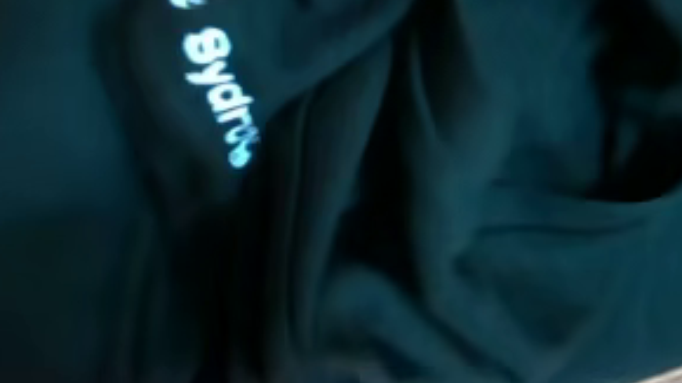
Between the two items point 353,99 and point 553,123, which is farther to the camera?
point 553,123

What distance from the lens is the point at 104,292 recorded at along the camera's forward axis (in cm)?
21.8

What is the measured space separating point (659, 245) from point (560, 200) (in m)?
0.05

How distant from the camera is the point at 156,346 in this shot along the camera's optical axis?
0.731ft

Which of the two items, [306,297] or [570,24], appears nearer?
[306,297]

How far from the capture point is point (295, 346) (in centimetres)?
21.9

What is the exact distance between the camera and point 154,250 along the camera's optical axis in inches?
8.69

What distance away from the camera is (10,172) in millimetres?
204

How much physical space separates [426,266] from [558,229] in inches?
2.27

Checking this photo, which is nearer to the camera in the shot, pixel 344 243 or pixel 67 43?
pixel 67 43

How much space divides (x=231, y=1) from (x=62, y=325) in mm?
106

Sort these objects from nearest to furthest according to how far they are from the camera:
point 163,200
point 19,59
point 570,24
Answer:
point 19,59 < point 163,200 < point 570,24

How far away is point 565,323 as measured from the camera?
268 millimetres

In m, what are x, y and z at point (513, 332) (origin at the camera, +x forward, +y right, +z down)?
(0.255, 0.053, 0.045)

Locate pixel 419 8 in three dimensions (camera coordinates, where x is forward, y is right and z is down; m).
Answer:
(0.228, 0.022, -0.053)

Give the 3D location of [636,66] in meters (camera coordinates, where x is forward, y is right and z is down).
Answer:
(0.264, 0.093, -0.040)

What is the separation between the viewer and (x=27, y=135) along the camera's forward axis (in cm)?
20.3

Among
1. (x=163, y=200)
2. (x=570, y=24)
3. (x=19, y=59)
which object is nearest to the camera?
(x=19, y=59)

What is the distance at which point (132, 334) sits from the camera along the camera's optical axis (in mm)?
220

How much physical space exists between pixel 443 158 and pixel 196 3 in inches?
3.28

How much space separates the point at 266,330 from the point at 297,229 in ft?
0.10

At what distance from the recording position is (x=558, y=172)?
0.873ft

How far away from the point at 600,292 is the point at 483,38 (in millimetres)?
100
